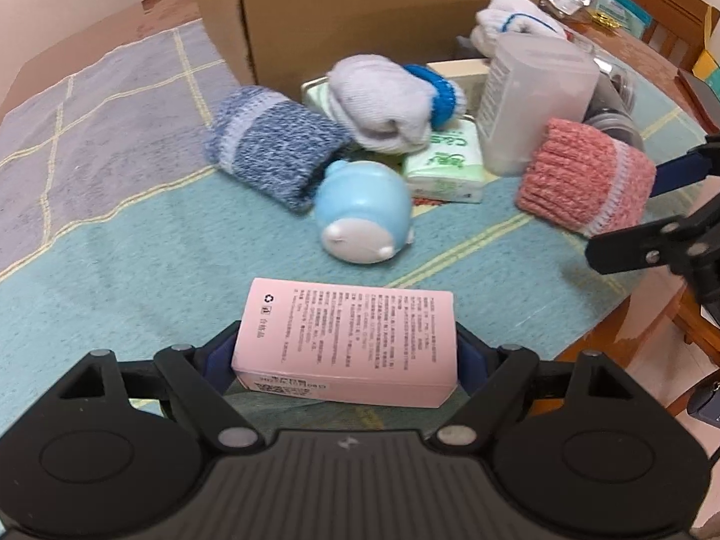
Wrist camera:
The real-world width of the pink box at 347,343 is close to 42 mm.
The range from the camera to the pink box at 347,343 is 121 mm.
